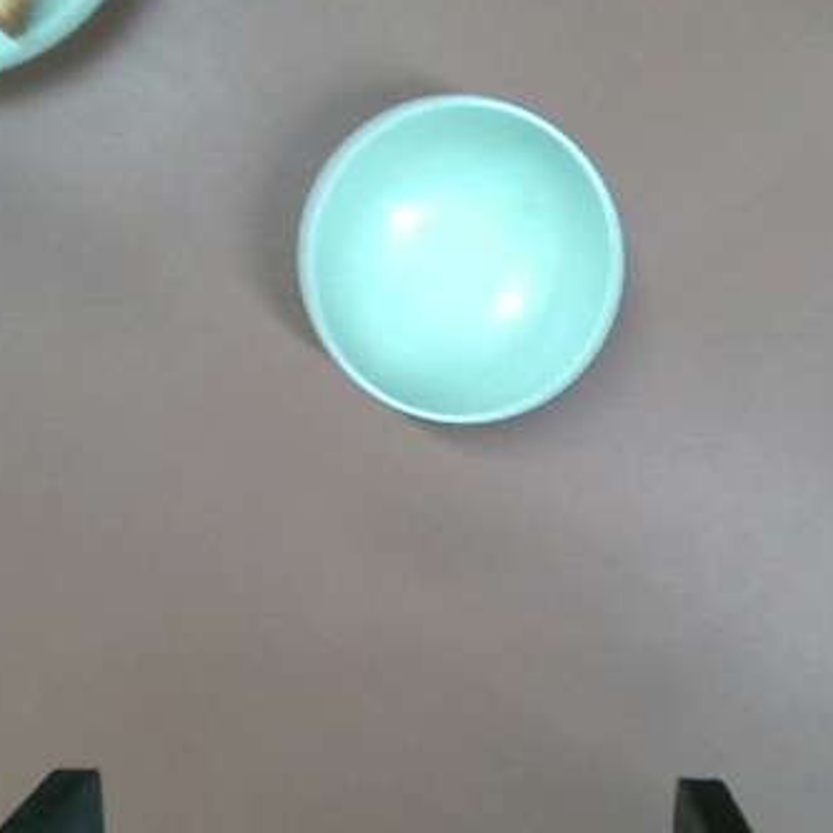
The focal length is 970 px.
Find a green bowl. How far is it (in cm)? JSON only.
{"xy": [461, 263], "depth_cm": 45.3}
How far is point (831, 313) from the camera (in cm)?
48.6
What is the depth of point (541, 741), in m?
0.511
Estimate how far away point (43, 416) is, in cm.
45.7
